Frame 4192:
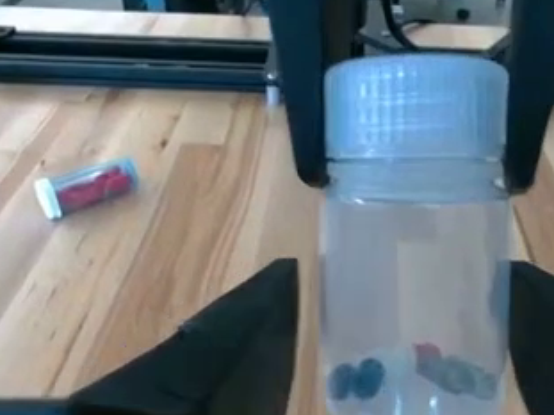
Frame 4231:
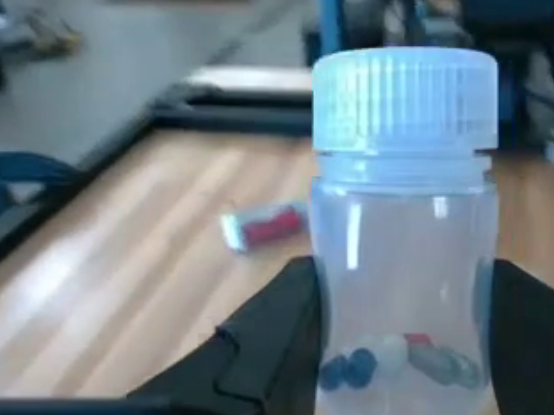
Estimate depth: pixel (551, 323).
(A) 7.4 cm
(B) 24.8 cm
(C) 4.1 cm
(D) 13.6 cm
A
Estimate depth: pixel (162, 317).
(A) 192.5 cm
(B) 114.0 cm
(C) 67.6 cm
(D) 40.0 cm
D
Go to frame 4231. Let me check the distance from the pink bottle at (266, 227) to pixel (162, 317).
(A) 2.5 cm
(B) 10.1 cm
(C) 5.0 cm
B
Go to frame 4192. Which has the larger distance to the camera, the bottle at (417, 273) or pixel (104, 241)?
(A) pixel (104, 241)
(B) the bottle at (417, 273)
A
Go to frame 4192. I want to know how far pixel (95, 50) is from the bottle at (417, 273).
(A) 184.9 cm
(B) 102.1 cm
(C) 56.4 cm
C
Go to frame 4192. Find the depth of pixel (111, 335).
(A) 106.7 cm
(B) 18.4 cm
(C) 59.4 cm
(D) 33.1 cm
D
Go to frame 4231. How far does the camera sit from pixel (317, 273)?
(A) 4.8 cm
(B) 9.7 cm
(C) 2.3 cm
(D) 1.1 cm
B
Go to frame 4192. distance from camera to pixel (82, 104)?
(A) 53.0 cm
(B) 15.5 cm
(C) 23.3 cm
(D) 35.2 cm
A
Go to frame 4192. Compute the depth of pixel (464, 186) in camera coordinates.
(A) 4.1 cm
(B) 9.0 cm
B
